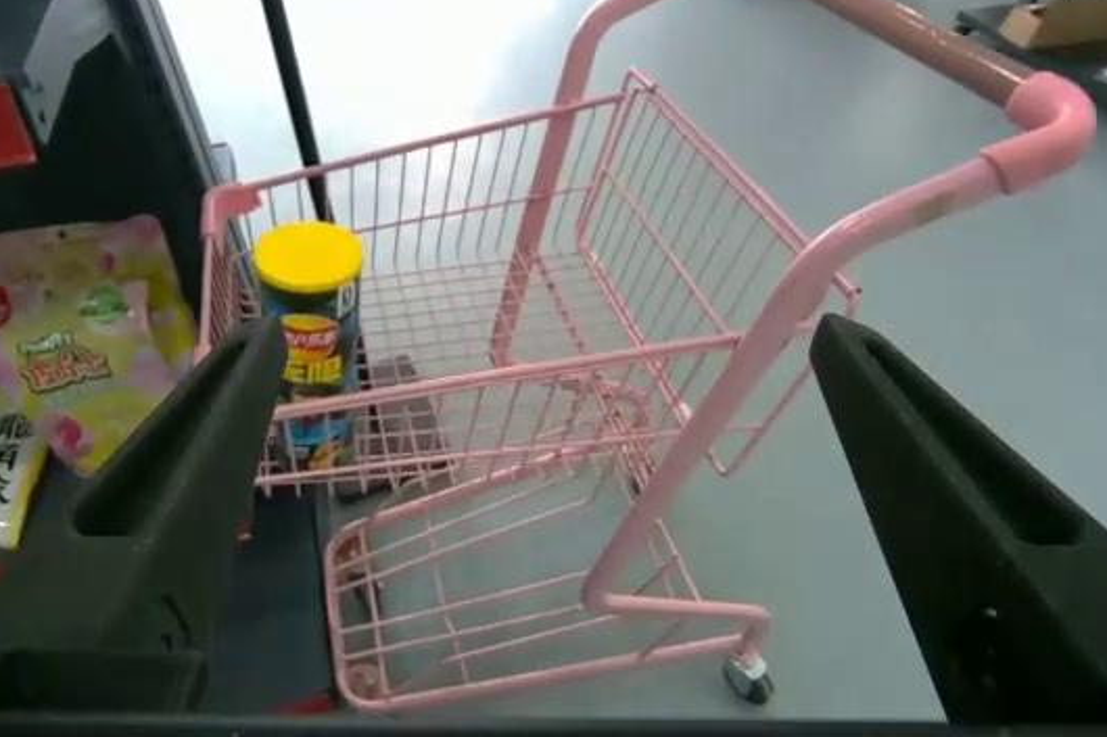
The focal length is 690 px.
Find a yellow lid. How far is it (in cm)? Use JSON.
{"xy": [308, 253], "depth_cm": 43.9}
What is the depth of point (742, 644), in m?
0.993
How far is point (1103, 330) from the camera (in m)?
1.619
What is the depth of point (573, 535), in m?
1.175
